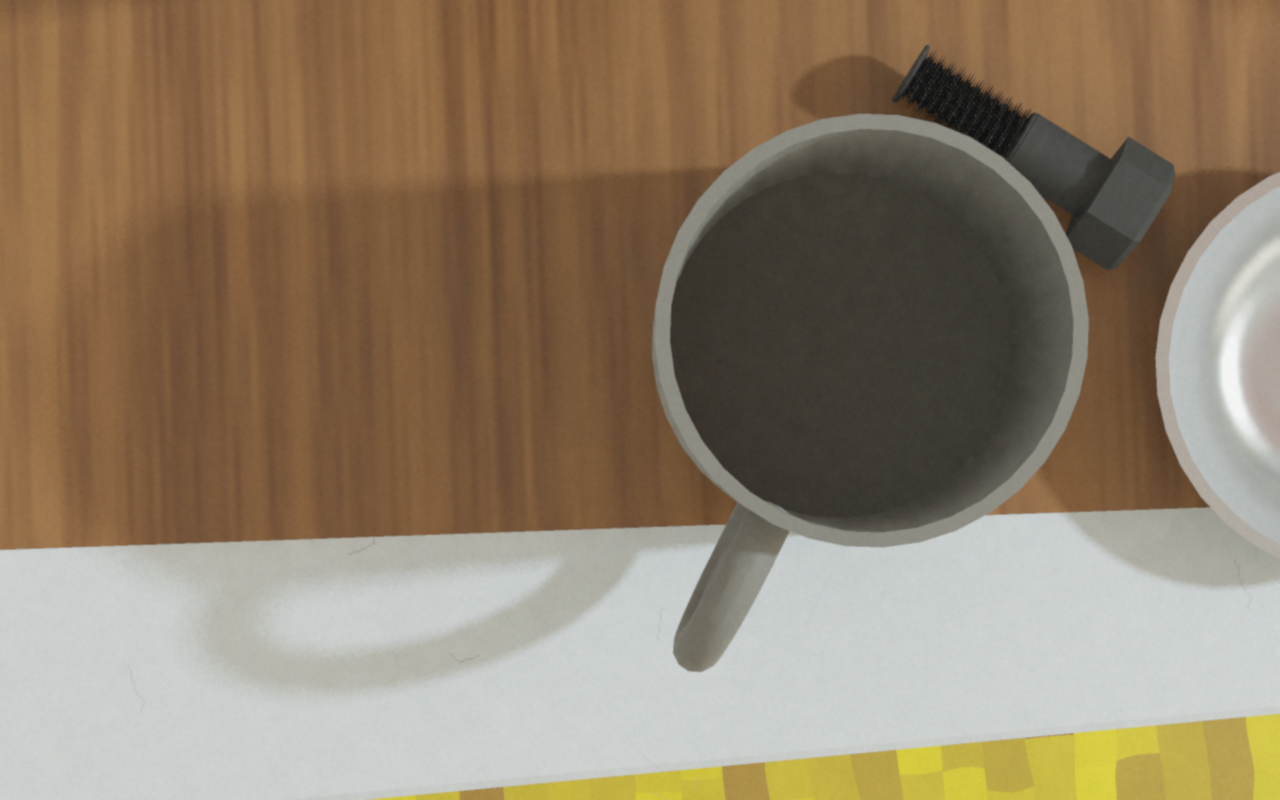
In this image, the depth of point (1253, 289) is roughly 67.6 cm.
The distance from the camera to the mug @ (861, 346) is 67.7 cm.
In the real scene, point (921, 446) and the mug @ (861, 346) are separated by 2.7 cm, point to point.
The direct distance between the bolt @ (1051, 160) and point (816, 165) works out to 5.5 cm.
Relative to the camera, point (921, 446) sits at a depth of 67.6 cm.
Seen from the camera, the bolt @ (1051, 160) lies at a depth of 66.1 cm.
